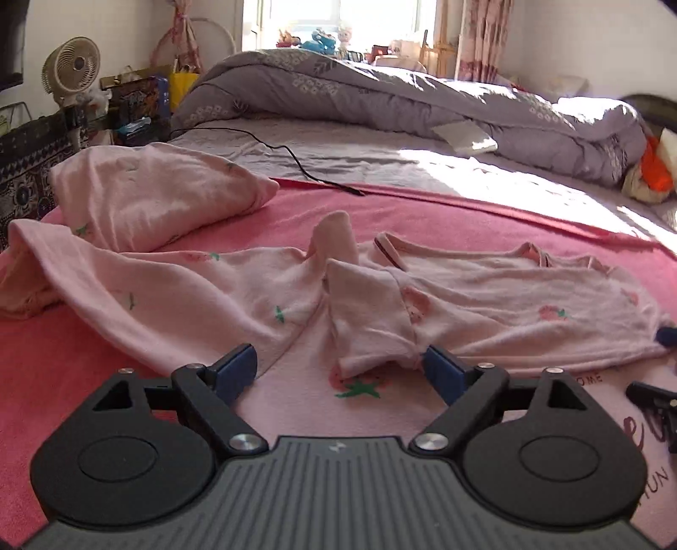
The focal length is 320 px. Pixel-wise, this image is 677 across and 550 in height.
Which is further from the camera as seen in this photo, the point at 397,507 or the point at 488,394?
the point at 488,394

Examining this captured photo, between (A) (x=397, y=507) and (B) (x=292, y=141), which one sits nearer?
(A) (x=397, y=507)

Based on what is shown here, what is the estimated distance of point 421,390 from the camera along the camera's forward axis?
0.488 ft

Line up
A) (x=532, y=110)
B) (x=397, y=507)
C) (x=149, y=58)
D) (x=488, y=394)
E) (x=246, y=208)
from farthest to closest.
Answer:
(x=149, y=58) > (x=532, y=110) > (x=246, y=208) > (x=488, y=394) > (x=397, y=507)

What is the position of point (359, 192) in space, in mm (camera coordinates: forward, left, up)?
(394, -24, 106)

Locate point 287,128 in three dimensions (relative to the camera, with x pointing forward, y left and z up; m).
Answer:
(0.747, 0.137, 0.380)

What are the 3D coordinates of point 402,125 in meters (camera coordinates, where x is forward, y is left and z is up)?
(0.813, -0.176, 0.426)

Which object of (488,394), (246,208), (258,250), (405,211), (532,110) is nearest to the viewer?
(488,394)

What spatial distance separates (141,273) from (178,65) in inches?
93.45

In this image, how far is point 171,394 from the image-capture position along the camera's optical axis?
0.08 m

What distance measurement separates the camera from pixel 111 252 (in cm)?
19.0

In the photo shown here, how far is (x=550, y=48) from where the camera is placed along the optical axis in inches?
55.79

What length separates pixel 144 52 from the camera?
1570mm

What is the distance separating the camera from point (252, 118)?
84.0 centimetres

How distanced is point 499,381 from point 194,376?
9.6 centimetres

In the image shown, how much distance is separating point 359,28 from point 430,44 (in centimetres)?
84.7

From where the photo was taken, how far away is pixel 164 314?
0.17 m

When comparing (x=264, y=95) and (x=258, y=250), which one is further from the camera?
(x=264, y=95)

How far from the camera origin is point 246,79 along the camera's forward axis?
30.47 inches

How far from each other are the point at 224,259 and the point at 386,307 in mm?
132

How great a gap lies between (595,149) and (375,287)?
1.12m

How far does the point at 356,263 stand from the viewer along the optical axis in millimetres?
219

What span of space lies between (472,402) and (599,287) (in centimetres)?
28.8
